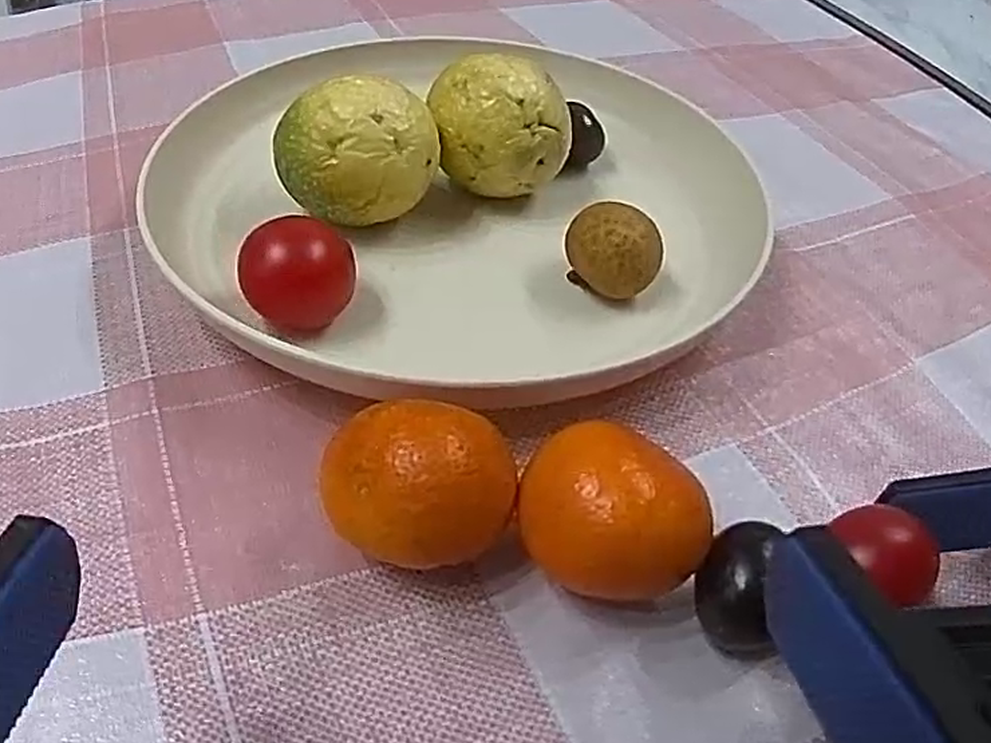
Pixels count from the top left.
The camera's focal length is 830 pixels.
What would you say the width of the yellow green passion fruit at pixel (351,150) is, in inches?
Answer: 1.9 in
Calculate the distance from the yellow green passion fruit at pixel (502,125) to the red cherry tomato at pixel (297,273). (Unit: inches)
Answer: 3.2 in
